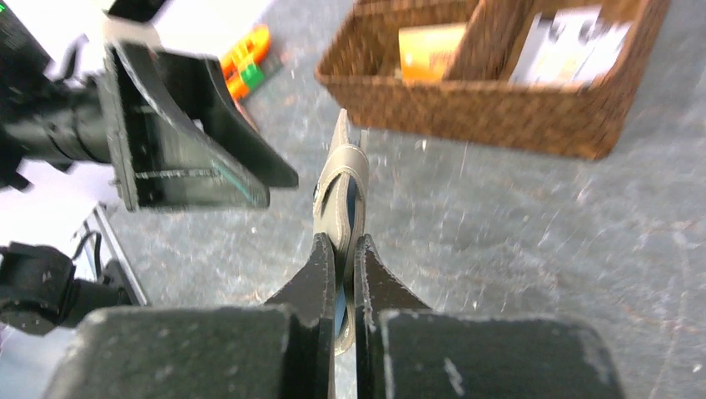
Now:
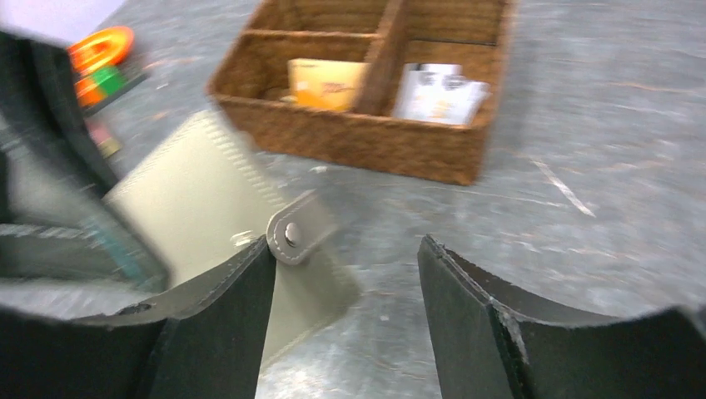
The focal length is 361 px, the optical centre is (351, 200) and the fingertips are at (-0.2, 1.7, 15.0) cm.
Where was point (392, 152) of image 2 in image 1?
[497, 123]
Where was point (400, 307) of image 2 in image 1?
[495, 296]
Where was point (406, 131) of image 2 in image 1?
[509, 98]
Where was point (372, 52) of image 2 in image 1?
[477, 8]
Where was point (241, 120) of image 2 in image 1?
[347, 98]
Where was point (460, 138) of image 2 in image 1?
[577, 101]
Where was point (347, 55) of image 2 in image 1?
[455, 16]
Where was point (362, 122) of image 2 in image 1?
[460, 91]
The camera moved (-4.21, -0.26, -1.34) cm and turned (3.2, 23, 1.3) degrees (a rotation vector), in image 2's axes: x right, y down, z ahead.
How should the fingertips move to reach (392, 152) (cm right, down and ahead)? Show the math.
Same point in image 1: (497, 123)
Lens distortion: small
With the camera's turn undone = (497, 123) rotated by (-3.2, -23, -1.3) degrees = (343, 147)
Shift in x = 343 - 392 = -49 px
Pixels from centre = 343 - 351 = -8 px
Depth = (focal length * move right - pixels from centre * move ahead) / shift = (361 * (-4.21) - (-8) * (-1.34)) / (-49) = (-1519.81 - 10.72) / (-49) = -1530.53 / (-49) = 31.2 cm
Right of the camera = (x - centre x) * depth / focal length = (392 - 351) * 31.2 / 361 = 3.5 cm
Down from the camera = (y - centre y) * depth / focal length = (152 - 200) * 31.2 / 361 = -4.1 cm
From the fingertips = (right, down, depth) - fingertips = (3.5, -4.1, 31.2) - (-0.2, 1.7, 15.0) = (3.7, -5.8, 16.2) cm
Would the fingertips close on that exact spot? no
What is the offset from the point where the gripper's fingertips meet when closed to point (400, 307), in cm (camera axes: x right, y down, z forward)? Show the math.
Same point in image 1: (495, 296)
Lens distortion: small
With the camera's turn undone = (495, 296) rotated by (-3.2, -23, -1.3) degrees = (346, 309)
Shift in x = 346 - 400 = -54 px
Pixels from centre = 346 - 351 = -5 px
Depth = (focal length * move right - pixels from centre * move ahead) / shift = (361 * (-4.21) - (-5) * (-1.34)) / (-54) = (-1519.81 - 6.7) / (-54) = -1526.51 / (-54) = 28.3 cm
Right of the camera = (x - centre x) * depth / focal length = (400 - 351) * 28.3 / 361 = 3.8 cm
Down from the camera = (y - centre y) * depth / focal length = (307 - 200) * 28.3 / 361 = 8.4 cm
From the fingertips = (right, down, depth) - fingertips = (3.8, 8.4, 28.3) - (-0.2, 1.7, 15.0) = (4.0, 6.7, 13.3) cm
Would the fingertips close on that exact spot? no
